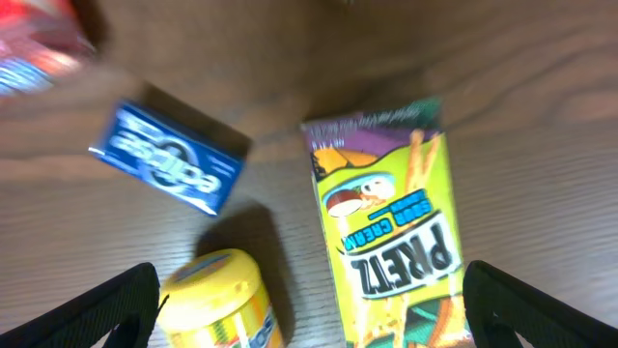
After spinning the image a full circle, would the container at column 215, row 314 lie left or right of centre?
Left.
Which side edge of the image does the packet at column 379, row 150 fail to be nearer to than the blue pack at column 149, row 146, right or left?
Left.
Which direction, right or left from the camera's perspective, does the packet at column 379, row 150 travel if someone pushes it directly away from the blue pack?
Right.
